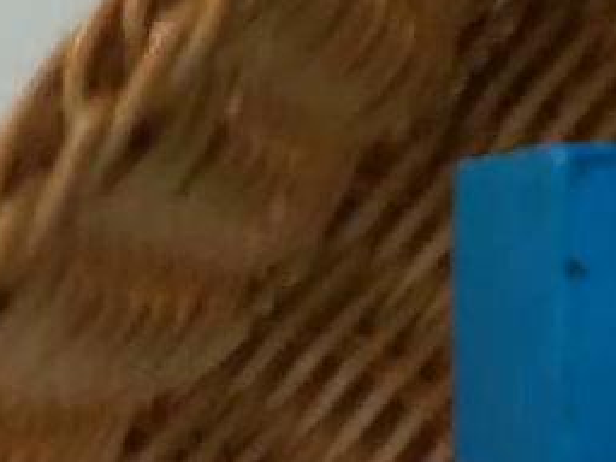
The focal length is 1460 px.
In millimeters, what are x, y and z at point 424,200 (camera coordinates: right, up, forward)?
(17, 4, 209)

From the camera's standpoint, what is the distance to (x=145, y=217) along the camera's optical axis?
169 mm

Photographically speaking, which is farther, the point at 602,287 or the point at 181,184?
the point at 181,184

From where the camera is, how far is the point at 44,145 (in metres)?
0.156

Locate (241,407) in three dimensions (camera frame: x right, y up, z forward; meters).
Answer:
(-0.009, -0.025, 0.206)

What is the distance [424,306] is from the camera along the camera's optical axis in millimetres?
207

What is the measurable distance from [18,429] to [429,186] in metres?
0.069

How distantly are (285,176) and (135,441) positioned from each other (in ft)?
0.147

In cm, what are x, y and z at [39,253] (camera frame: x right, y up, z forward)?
(-2.9, -0.2, 15.5)

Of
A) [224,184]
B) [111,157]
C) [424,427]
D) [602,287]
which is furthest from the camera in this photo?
[424,427]

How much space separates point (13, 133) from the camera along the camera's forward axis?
0.156m

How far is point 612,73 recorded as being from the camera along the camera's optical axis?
211mm

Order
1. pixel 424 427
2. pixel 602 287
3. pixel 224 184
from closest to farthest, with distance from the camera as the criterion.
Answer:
1. pixel 602 287
2. pixel 224 184
3. pixel 424 427

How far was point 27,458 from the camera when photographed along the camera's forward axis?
0.183 metres

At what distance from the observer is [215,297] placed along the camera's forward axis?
197mm

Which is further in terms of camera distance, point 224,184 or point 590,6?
point 590,6

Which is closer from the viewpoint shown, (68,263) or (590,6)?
(68,263)

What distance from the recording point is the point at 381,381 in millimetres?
206

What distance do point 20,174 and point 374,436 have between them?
2.84 inches

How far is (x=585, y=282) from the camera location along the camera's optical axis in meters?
0.100

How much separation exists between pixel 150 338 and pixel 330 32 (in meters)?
0.046

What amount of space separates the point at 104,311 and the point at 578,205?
0.286 feet
